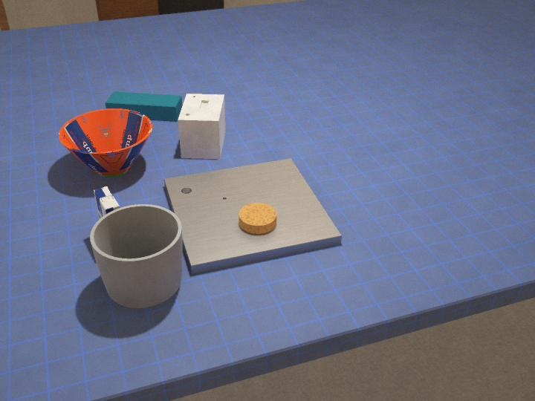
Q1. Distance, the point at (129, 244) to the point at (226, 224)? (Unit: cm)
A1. 12cm.

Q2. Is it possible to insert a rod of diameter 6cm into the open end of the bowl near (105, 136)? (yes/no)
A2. Yes.

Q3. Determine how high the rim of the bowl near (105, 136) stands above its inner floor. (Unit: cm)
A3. 6cm.

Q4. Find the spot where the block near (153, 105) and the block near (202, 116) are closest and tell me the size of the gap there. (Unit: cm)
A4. 3cm.

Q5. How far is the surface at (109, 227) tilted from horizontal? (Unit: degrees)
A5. 87°.

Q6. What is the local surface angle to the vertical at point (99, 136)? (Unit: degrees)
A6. 32°.

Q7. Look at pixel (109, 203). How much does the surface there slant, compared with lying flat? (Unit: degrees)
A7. 0°.

